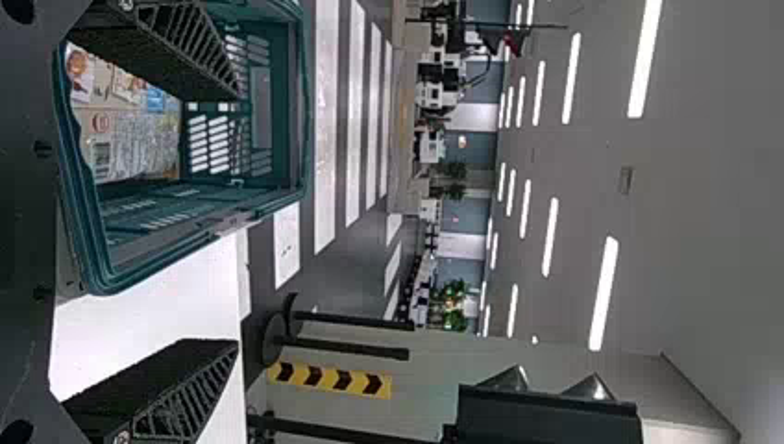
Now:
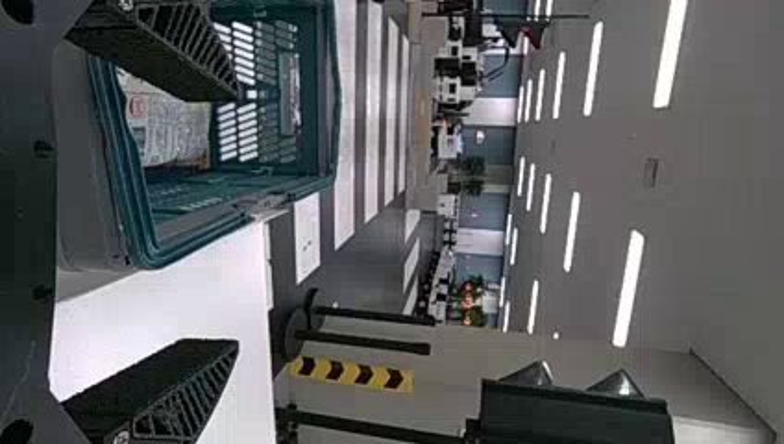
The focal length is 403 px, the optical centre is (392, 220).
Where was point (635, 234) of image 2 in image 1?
[610, 239]
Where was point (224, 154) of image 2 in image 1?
[195, 166]
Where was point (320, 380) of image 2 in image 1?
[298, 386]
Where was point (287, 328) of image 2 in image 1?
[265, 335]
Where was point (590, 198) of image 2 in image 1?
[568, 204]
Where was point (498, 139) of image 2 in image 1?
[479, 144]
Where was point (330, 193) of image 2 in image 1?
[310, 198]
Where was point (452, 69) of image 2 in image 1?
[434, 74]
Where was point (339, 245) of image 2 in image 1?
[319, 250]
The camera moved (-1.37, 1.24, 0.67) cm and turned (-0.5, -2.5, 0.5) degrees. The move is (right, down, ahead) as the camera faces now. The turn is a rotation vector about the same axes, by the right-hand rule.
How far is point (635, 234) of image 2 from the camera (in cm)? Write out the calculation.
Match in image 1: (610, 239)
Lens distortion: small
Without the rotation = (610, 239) rotated by (0.5, 2.5, -0.5) degrees = (633, 234)
Parallax in x = 633 - 635 = -2 px, too small to triangulate
Estimated depth ≈ 384.7 cm
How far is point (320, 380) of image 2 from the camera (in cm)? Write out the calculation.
Match in image 1: (298, 386)
Lens distortion: small
Without the rotation = (298, 386) rotated by (0.5, 2.5, -0.5) degrees = (318, 381)
Parallax in x = 318 - 320 = -2 px, too small to triangulate
Estimated depth ≈ 255.8 cm
